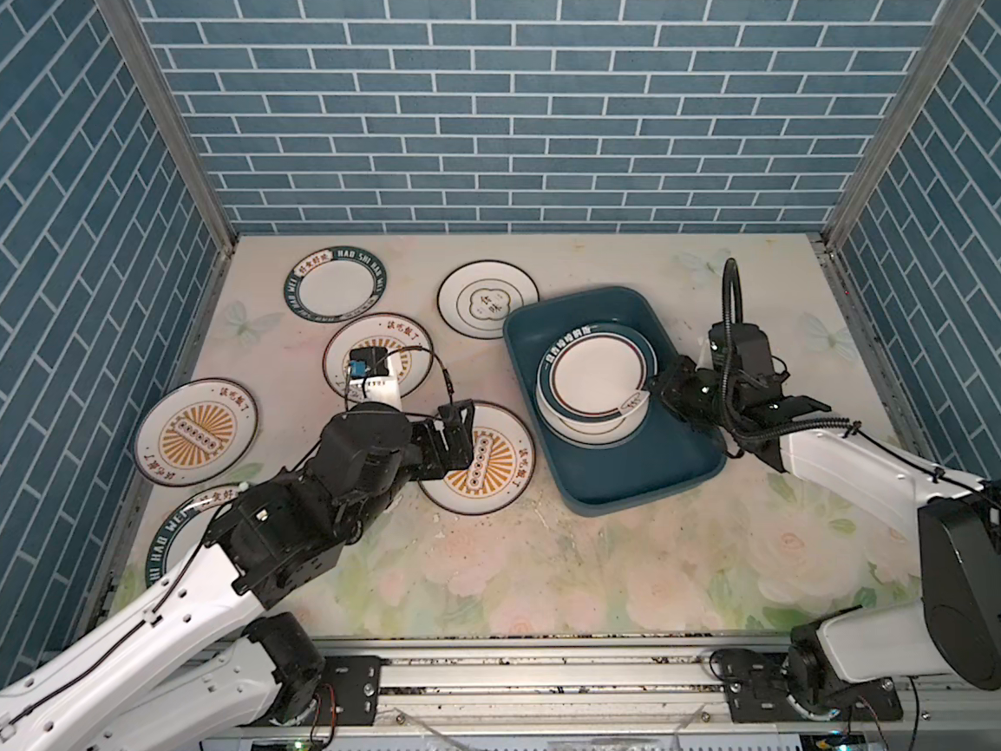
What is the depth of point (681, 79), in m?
1.026
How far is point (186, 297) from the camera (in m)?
1.158
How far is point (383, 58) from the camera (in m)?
1.002
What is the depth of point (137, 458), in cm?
93.4
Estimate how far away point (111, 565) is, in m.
0.896
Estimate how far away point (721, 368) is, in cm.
73.6
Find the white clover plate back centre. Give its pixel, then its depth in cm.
(474, 298), 114.2 cm
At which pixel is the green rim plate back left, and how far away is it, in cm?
(331, 284), 116.7 cm
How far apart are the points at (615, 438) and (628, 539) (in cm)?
14.1
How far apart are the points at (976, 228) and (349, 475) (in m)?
0.919
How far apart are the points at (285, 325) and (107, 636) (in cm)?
70.3
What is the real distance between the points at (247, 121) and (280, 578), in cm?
84.0
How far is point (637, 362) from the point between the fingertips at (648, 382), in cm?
4.7
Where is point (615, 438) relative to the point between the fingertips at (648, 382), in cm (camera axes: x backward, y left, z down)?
-2.0, 4.4, 8.6
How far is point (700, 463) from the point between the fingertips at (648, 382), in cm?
14.3
